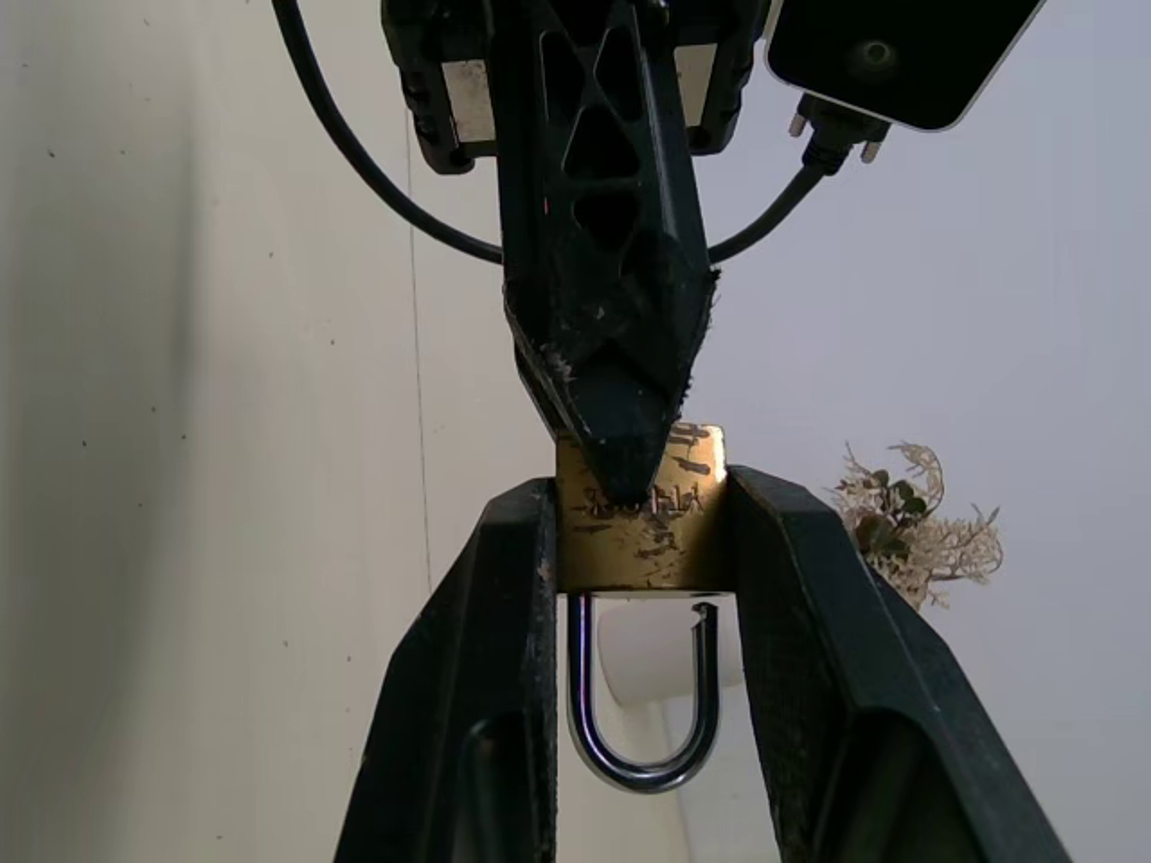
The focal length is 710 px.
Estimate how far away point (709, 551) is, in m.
0.094
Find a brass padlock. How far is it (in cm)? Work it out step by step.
Position in the image: (660, 543)
Edge pixels: (559, 515), (721, 506)
Size in the image = √((721 − 559)² + (515 − 506)²) = 162 px
Physical size ≈ 2.2 cm
Depth = focal length × physical size ÷ size in the image = 710 × 2.2 ÷ 162 = 9.6 cm
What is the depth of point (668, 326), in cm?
9.5
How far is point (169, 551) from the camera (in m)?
0.212
